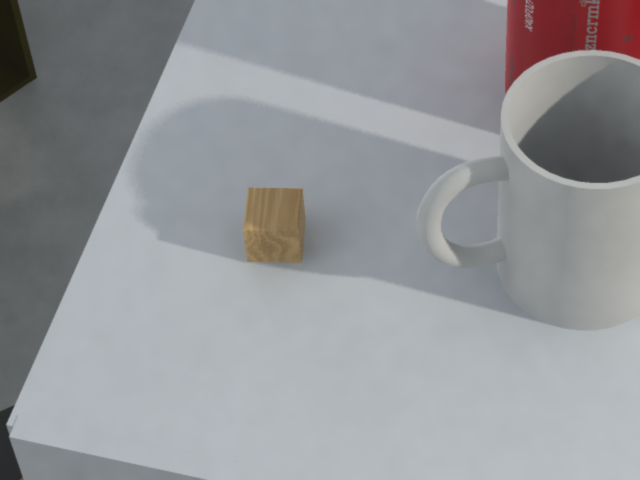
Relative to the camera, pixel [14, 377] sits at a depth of 89.5 inches.
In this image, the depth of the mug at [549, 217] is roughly 29.2 inches.
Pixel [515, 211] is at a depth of 29.8 inches.
